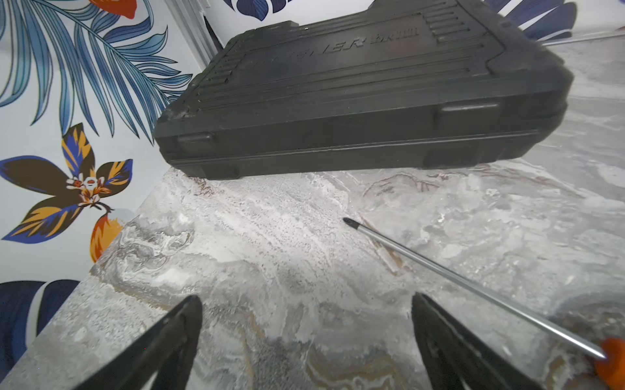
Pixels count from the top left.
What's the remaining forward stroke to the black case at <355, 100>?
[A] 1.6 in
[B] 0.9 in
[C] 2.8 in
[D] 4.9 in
D
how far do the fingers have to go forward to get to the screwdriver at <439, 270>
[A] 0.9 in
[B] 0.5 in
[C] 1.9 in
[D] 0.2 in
C
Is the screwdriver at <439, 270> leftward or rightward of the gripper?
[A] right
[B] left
A
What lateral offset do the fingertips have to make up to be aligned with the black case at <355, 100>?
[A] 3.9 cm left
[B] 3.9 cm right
B
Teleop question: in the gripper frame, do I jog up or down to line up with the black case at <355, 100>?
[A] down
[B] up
B
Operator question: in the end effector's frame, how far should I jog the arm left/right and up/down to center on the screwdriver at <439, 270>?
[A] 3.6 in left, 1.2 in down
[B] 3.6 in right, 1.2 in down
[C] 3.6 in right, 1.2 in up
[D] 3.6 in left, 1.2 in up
B
